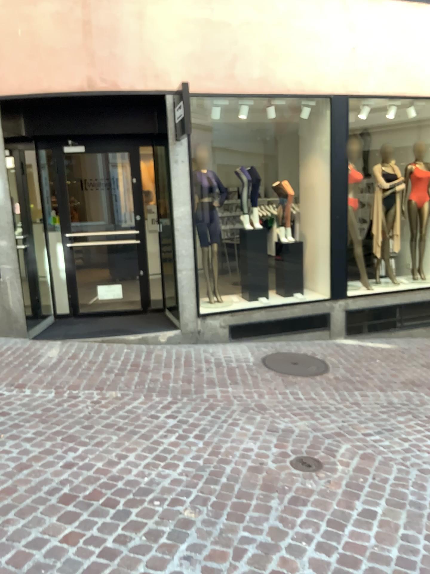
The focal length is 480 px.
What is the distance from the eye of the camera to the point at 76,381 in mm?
4234

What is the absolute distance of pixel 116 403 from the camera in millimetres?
3787

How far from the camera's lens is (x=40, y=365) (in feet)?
15.0

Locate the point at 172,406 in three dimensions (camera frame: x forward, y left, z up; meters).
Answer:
(3.81, 0.34, -0.95)

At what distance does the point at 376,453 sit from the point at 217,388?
157cm

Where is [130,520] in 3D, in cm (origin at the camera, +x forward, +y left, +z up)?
(228, 41, -111)

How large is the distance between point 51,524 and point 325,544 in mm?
1249

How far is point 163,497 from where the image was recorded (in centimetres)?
248

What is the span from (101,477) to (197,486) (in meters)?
0.53

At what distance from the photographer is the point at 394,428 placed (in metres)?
3.54

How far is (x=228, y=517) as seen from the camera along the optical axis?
2.33 m

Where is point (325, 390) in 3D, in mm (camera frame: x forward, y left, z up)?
(4387, -989, -952)

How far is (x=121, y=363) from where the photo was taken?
4859 millimetres

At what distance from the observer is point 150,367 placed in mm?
4793

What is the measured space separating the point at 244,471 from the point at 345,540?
75 cm

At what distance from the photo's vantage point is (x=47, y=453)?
291cm
